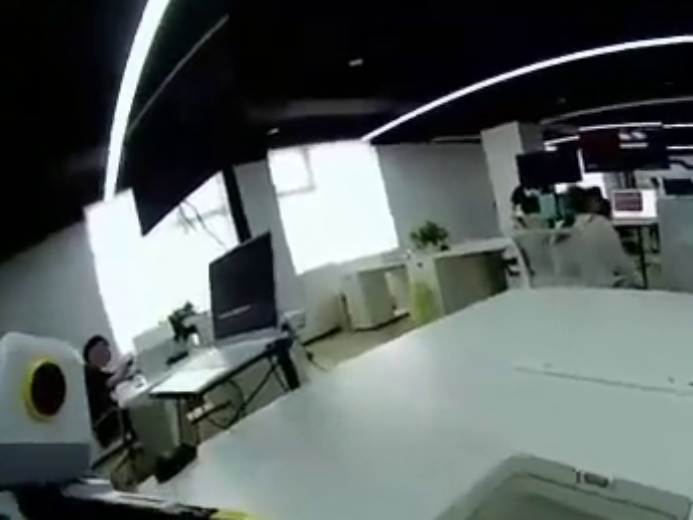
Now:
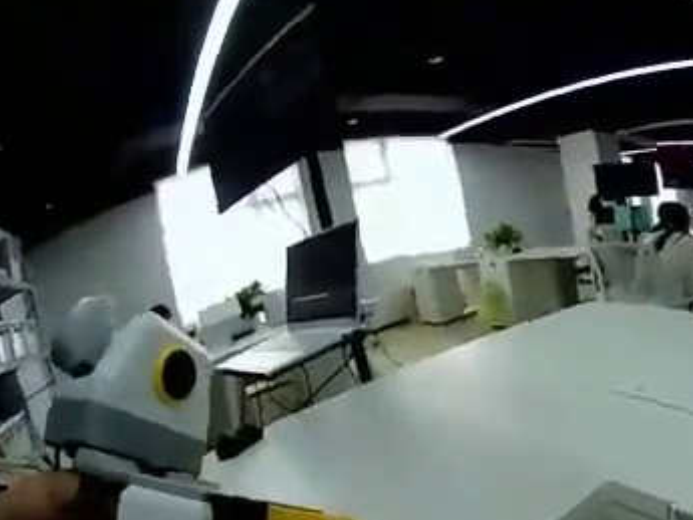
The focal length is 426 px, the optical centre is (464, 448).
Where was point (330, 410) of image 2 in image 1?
[258, 421]
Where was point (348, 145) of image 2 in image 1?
[272, 155]
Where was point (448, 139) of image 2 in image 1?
[371, 141]
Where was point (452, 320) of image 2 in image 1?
[384, 323]
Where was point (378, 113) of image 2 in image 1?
[300, 120]
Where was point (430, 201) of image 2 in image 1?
[355, 206]
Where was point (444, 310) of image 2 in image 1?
[375, 314]
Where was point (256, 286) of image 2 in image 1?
[188, 307]
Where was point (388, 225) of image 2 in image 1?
[315, 234]
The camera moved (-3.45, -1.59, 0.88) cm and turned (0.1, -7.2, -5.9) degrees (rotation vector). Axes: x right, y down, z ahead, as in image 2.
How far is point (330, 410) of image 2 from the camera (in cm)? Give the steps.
Match in image 1: (258, 421)
Lens distortion: too large to triangulate
Depth ~ 76.9 cm
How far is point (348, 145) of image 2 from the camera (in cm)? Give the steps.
Match in image 1: (272, 155)
Lens distortion: too large to triangulate
Depth ~ 399.1 cm
